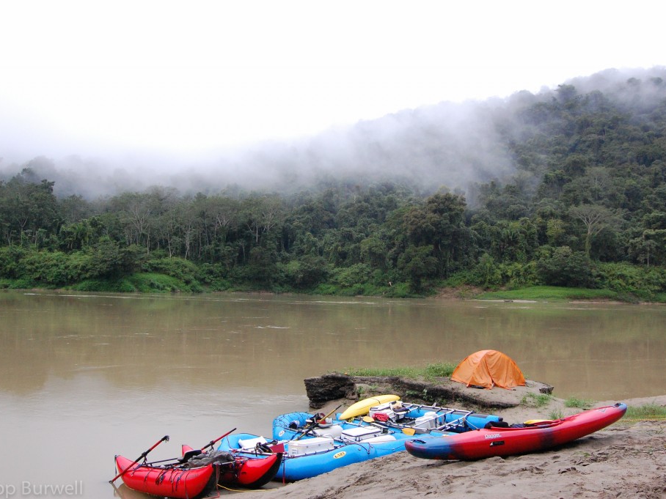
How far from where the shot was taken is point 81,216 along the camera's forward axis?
57406 mm

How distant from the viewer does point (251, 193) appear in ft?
243

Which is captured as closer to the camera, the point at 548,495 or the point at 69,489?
the point at 548,495

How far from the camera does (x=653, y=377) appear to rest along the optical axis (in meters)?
12.4

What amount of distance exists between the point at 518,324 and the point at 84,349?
18.1m

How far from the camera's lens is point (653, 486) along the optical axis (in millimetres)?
3862

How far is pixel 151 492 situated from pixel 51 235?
5007 cm

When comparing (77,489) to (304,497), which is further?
(77,489)

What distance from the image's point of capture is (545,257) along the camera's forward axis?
44.1 metres

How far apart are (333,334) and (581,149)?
64.8 metres

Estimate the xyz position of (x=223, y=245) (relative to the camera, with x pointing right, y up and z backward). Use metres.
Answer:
(-11.11, 0.37, -51.61)

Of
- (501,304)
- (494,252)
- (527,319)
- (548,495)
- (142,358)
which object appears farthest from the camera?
(494,252)

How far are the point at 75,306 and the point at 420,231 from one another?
29.1 meters

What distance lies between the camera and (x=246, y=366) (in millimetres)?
13268

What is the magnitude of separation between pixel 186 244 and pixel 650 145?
55.9 meters

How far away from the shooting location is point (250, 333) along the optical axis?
63.1ft

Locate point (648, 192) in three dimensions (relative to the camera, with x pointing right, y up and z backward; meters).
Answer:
(32.31, 5.85, -51.92)

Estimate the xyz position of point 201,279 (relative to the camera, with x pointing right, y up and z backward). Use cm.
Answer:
(-1272, -291, -4921)

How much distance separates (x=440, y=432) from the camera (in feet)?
23.2

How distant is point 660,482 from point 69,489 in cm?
631

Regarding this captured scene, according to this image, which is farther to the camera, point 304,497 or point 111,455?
point 111,455

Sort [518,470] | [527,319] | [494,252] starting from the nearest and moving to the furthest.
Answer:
[518,470] < [527,319] < [494,252]

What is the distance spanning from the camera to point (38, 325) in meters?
19.6
